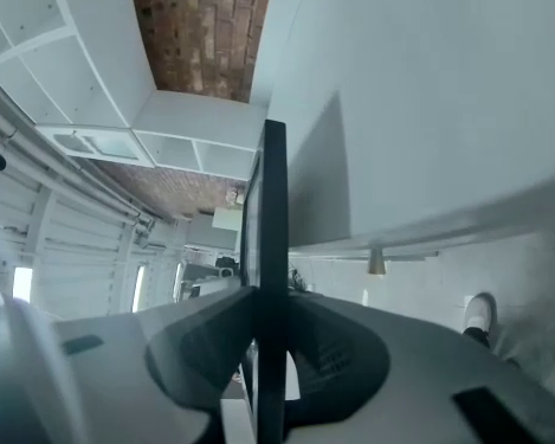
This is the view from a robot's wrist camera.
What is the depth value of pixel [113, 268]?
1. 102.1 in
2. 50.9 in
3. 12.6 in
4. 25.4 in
1
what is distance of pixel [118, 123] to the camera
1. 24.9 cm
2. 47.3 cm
2
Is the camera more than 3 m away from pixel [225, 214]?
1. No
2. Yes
1
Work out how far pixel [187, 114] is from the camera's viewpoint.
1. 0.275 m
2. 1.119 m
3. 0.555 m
3
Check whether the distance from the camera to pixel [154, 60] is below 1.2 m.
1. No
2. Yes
2
